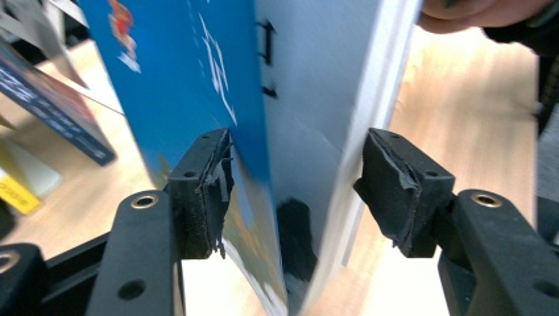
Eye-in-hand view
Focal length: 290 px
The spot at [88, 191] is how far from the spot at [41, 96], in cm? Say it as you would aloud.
Eight centimetres
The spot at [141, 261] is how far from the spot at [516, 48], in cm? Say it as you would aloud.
Forty-seven centimetres
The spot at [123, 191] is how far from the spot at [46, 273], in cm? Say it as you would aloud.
Twenty centimetres
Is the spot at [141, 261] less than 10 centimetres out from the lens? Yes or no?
Yes
